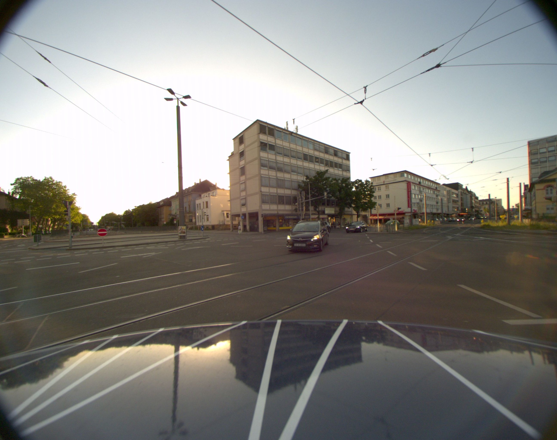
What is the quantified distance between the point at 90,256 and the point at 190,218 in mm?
58328

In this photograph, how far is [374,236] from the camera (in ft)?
59.6

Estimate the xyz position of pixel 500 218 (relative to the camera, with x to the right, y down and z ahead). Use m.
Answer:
(37.64, -0.64, 33.29)

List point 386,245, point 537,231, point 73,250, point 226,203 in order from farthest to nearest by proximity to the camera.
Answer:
1. point 226,203
2. point 537,231
3. point 73,250
4. point 386,245

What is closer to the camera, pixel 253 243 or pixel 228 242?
pixel 253 243

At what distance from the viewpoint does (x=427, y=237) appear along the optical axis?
51.9 feet

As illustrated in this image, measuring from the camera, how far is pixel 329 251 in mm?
10813

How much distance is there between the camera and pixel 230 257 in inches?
384

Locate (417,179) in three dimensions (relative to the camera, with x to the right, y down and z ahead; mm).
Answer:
(44805, -13762, 63685)

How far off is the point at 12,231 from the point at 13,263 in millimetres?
89049

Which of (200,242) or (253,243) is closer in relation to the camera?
(253,243)

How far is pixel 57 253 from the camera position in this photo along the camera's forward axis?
45.7ft

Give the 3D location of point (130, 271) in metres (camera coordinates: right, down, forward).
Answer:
(-5.77, 1.89, 7.57)

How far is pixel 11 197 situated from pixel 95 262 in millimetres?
93723

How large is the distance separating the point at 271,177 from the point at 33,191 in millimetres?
78455

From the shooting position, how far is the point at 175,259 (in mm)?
9647

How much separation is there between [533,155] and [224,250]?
361 feet

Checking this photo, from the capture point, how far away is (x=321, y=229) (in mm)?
11338

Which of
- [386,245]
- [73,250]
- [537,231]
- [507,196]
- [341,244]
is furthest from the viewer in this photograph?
[507,196]

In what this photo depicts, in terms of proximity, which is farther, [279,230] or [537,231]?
[279,230]

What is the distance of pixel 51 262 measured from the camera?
1002cm

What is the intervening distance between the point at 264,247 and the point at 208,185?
6750 centimetres

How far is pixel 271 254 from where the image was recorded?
10.2 m
